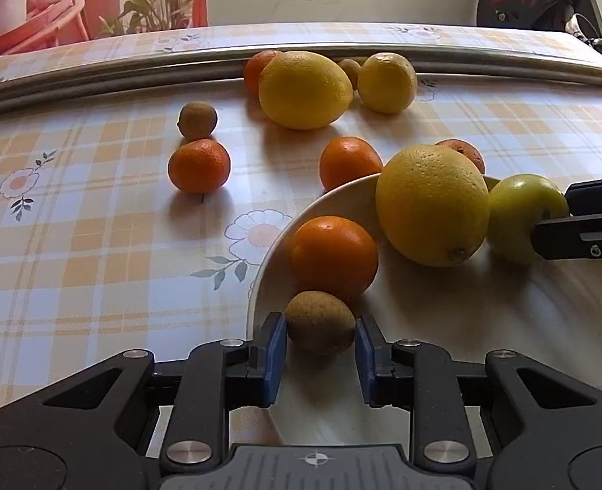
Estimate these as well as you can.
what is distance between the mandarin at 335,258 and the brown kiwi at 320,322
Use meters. 0.034
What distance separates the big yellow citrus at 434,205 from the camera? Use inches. 7.2
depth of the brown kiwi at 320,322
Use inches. 6.0
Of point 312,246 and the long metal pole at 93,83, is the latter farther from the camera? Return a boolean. True
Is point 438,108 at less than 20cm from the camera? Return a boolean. False
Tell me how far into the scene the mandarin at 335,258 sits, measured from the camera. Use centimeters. 17.7
